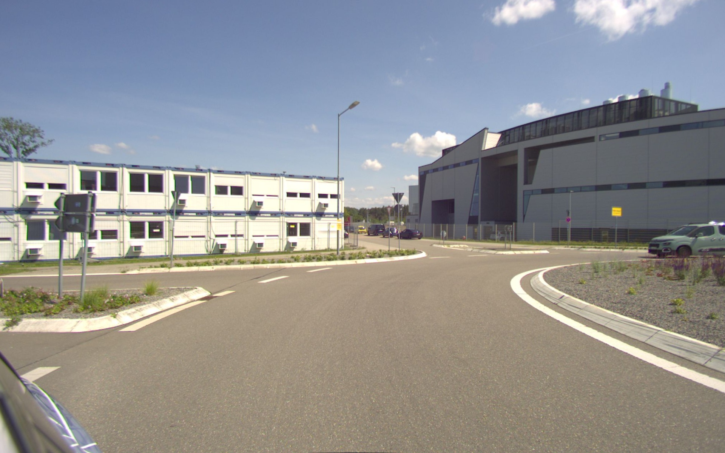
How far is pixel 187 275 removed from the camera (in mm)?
12827

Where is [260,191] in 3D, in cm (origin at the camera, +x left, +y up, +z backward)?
(677, 227, -2644)

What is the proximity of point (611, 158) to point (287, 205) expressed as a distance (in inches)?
1626

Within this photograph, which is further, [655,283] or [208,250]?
[208,250]

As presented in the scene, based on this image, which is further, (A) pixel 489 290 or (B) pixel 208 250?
(B) pixel 208 250

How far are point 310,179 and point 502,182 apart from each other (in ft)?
156

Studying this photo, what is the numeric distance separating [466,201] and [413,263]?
5311 centimetres

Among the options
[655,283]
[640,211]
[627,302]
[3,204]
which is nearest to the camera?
[627,302]

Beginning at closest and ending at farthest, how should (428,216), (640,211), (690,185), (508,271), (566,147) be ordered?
1. (508,271)
2. (690,185)
3. (640,211)
4. (566,147)
5. (428,216)

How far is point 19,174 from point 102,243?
5.27 meters

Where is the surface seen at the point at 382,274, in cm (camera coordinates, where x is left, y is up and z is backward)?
(-83, -154, -1209)

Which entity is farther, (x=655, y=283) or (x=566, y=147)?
(x=566, y=147)

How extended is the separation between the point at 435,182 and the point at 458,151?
895 cm

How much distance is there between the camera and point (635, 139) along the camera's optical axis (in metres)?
44.3

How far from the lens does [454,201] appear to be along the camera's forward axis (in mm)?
69998

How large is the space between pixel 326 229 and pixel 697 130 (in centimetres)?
4208

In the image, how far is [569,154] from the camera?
49.8 meters

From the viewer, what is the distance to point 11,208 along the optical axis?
2038 cm

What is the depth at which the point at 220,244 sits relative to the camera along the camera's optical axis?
24982mm

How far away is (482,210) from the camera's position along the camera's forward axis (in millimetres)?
63716

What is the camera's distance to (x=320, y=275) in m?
12.3

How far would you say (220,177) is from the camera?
995 inches

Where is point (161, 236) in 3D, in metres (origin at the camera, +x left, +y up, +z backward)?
(14.97, -0.86, -28.92)
